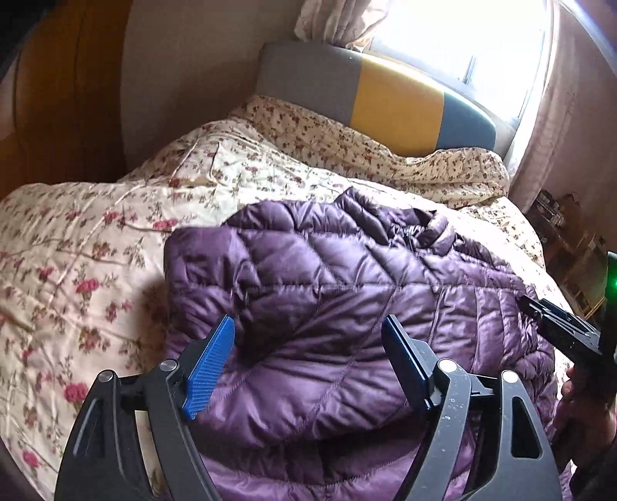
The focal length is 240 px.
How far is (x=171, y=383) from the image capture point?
0.202 ft

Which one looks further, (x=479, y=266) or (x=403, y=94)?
(x=403, y=94)

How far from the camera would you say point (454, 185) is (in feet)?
2.75

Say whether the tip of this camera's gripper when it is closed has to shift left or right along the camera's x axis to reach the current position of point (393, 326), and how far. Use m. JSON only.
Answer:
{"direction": "right", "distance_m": 0.038}

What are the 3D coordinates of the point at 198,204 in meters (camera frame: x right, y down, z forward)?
(-0.140, -0.068, 0.272)

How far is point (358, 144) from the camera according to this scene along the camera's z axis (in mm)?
730

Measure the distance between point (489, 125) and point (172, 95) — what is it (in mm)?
1611

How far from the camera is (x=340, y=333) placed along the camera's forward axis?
5.70 inches

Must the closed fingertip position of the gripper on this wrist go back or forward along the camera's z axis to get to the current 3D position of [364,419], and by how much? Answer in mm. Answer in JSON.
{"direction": "back", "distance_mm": 24}

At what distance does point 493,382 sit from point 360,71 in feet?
3.07

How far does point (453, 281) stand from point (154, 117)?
1.51 meters

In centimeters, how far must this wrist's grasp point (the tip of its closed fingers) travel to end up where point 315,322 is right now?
2.0

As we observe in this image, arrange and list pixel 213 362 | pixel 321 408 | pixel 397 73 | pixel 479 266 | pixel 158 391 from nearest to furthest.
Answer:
pixel 158 391
pixel 213 362
pixel 321 408
pixel 479 266
pixel 397 73

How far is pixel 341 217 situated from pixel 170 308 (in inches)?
7.65

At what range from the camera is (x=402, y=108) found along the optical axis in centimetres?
71.1

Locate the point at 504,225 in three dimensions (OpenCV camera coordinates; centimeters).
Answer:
(80.4, -13.6, 73.7)

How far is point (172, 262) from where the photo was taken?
0.529ft

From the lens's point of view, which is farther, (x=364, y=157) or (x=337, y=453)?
(x=364, y=157)

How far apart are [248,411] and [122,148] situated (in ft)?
5.55

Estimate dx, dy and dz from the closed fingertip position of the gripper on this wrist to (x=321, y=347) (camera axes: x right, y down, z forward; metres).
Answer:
(0.008, 0.018, 0.005)

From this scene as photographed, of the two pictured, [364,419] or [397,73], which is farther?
[397,73]

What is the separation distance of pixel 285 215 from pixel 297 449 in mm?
195

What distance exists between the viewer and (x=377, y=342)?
0.467ft

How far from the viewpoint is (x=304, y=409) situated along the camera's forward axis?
10.5 centimetres

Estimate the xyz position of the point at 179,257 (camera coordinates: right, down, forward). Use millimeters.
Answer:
(-98, -1, 162)

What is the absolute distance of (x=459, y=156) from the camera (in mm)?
785

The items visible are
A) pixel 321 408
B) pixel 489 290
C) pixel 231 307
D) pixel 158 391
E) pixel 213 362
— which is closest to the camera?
pixel 158 391
